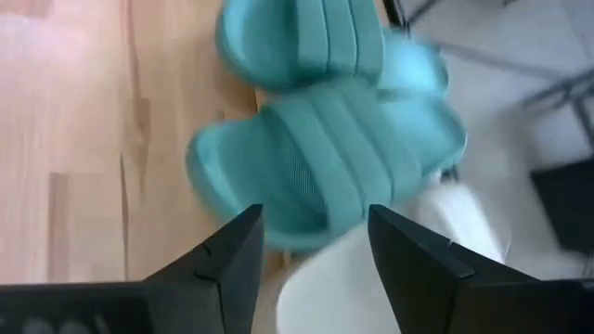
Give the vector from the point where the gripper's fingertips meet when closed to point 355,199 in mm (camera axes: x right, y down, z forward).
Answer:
(29, 4, 88)

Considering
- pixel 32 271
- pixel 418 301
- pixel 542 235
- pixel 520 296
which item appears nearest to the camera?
pixel 520 296

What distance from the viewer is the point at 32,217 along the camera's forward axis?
19.1 centimetres

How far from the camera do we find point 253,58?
0.773ft

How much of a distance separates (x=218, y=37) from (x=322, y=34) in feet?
0.267

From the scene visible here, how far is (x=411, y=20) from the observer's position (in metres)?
2.147

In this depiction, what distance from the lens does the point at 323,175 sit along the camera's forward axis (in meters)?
0.196

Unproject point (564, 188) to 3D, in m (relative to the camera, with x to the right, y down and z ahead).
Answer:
(1.855, 0.165, 2.055)

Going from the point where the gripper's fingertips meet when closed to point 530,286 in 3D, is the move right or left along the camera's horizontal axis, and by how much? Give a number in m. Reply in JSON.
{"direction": "right", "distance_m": 0.023}

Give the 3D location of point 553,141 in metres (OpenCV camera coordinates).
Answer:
(2.213, -0.200, 2.556)

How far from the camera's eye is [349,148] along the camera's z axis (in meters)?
0.204

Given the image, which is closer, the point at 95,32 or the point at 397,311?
the point at 397,311

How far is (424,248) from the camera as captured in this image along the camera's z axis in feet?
0.232

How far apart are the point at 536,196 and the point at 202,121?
2688 millimetres

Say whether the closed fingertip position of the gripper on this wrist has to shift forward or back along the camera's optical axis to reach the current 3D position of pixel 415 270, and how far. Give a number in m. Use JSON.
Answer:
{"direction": "back", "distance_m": 0.036}

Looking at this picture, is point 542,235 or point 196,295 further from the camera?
point 542,235

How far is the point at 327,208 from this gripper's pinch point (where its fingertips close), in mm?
83

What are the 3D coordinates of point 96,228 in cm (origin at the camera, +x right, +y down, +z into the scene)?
(-13.6, 4.4, 20.5)

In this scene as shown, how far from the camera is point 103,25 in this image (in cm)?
25.0

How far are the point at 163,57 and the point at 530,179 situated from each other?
8.902 feet

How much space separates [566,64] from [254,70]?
4254 millimetres

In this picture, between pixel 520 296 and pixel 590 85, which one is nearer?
pixel 520 296

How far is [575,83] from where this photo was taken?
2315 millimetres

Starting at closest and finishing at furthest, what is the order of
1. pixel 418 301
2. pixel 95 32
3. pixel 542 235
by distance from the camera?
pixel 418 301 < pixel 95 32 < pixel 542 235

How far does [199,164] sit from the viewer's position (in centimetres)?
19.1

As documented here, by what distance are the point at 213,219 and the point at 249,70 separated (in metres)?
0.122

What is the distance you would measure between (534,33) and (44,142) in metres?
4.093
